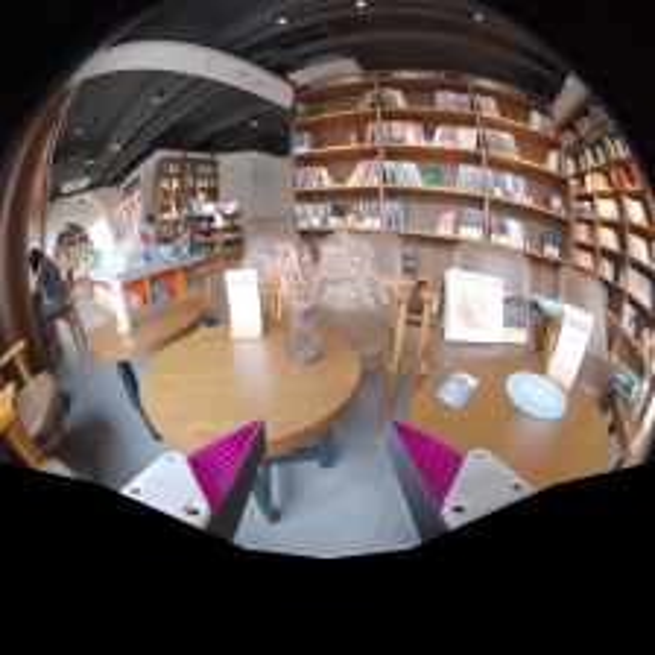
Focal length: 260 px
Operator: Depth of the round wooden table located at x=235, y=387 from the viewer? No need to be exact. Spell it out.
Robot: five hundred thirty-five millimetres
Operator: Where in the image can you see a white card?
Robot: x=244, y=299
Operator: Which sits closer to the camera, the surface at x=299, y=364 or the surface at x=156, y=495, in this frame?
Robot: the surface at x=156, y=495
Operator: Point to a chair.
Robot: x=399, y=343
Operator: What's the z-distance of the round pale-blue disc from the camera? No need to be exact. Spell it out.
Robot: four hundred fifty-three millimetres
